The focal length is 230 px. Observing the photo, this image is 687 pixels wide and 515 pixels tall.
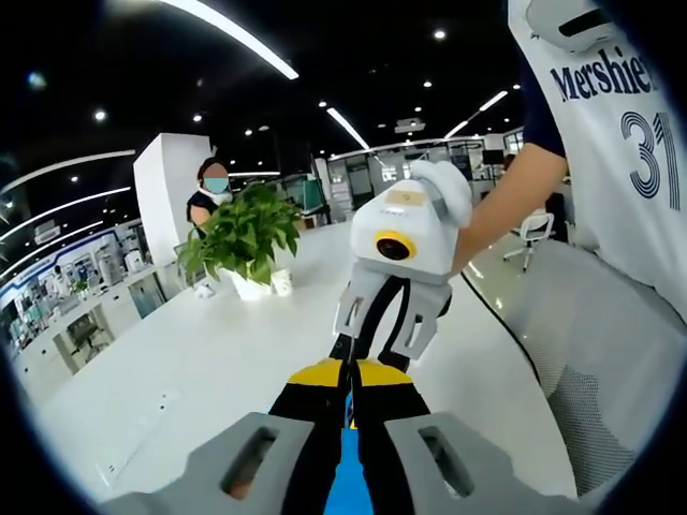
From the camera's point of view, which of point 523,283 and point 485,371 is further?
point 523,283

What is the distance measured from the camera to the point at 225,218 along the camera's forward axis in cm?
54.2

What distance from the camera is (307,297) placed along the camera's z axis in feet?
1.985

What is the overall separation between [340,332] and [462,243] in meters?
0.143

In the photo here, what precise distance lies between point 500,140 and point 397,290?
22.501ft

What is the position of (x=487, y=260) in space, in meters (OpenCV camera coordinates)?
(1.628, 0.010, 2.285)

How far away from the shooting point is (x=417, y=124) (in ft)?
14.808

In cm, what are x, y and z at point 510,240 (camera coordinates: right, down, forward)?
(233.6, -26.5, 265.2)

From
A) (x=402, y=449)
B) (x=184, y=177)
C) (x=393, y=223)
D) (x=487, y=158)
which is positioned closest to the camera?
(x=402, y=449)

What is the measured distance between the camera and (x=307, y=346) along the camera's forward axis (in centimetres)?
40.0

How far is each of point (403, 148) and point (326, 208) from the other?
4161mm

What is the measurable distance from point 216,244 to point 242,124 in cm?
372.6

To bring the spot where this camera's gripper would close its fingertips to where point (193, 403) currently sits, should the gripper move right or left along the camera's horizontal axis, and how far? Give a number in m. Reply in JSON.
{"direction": "left", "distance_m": 0.265}

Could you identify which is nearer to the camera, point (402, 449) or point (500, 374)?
point (402, 449)

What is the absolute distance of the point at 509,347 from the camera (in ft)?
0.876

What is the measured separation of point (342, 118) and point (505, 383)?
476.3 cm

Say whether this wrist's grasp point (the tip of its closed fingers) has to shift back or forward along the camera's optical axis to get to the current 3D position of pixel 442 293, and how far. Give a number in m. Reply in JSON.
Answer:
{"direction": "forward", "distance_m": 0.047}

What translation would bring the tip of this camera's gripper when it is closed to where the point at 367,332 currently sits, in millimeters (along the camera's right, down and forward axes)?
(12, -2, 55)

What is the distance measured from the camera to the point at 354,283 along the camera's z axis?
0.187 metres

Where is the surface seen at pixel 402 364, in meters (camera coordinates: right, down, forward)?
(0.039, 0.075, 0.147)

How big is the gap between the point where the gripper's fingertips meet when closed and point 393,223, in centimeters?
8.4

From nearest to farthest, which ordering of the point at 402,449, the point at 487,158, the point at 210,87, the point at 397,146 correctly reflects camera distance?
the point at 402,449 → the point at 210,87 → the point at 487,158 → the point at 397,146

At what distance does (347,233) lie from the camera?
1355 mm

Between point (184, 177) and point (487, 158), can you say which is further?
point (487, 158)

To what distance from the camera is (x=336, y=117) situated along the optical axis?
12.445 feet

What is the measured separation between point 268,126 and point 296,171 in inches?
107.36

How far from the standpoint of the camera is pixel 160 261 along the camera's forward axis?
244.1 centimetres
